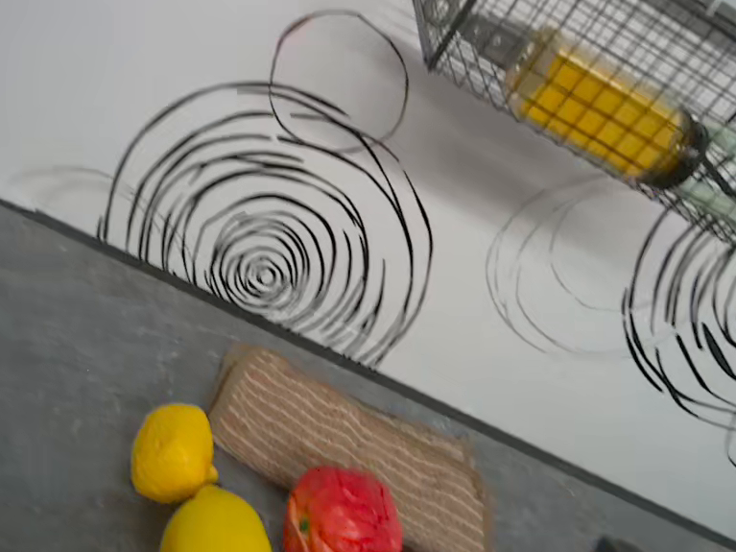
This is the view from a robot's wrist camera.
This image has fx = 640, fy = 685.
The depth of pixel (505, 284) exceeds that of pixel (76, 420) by 22 cm.
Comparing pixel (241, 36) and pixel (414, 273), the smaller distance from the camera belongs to pixel (241, 36).
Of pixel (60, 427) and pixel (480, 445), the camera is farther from pixel (480, 445).
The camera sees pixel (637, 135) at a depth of 36 cm.
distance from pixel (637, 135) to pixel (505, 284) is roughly 29 cm
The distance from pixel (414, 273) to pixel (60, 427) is 34 cm.
